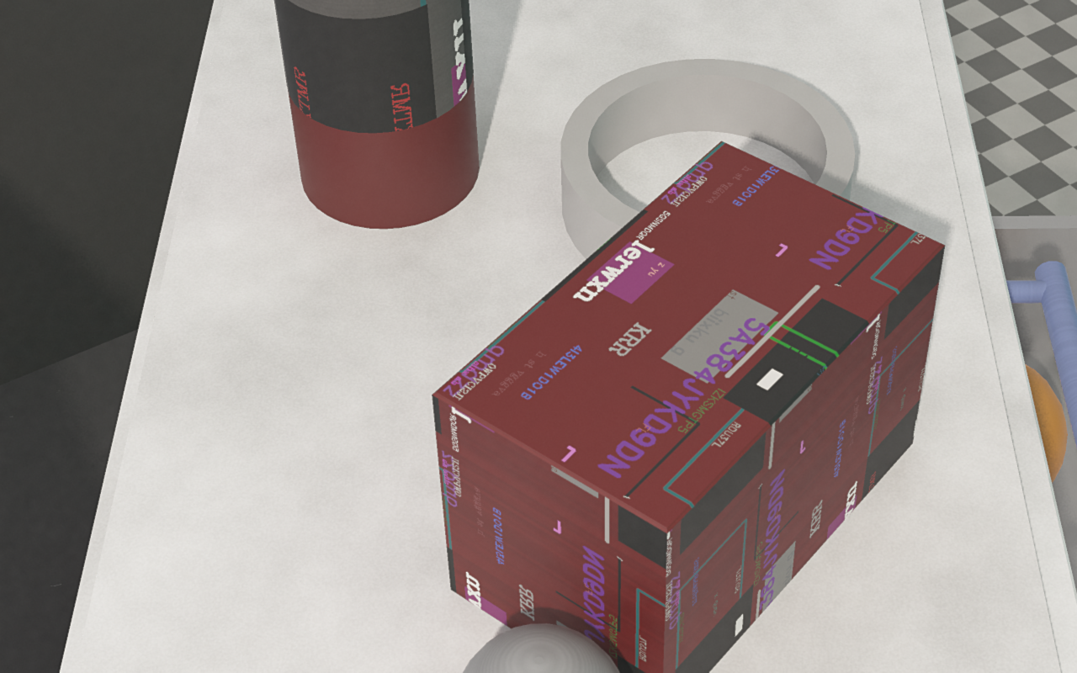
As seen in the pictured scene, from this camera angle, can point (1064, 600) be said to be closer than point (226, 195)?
Yes

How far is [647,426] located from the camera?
0.459m

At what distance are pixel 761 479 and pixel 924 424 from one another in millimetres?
109

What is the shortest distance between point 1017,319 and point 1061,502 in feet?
0.298

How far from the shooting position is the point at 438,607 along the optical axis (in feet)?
1.709

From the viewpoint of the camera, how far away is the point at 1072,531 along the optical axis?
0.795 meters

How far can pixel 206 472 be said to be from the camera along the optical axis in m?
0.558

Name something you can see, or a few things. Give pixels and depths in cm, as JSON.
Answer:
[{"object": "box", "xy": [687, 414], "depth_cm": 46.2}]

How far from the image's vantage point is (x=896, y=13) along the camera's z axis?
2.316 feet

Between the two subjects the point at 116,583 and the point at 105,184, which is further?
the point at 105,184

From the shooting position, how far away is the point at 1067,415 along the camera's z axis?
2.757 ft

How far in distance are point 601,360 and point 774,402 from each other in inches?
1.73

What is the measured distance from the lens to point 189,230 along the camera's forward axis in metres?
0.632

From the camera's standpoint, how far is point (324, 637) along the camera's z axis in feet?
1.690

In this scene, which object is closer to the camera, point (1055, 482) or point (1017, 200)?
point (1055, 482)

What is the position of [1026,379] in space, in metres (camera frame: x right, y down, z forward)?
(0.148, 0.013, 0.588)

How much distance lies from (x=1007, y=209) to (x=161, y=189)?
1.459 metres

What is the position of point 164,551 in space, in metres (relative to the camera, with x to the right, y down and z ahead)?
(-0.104, 0.060, 0.537)
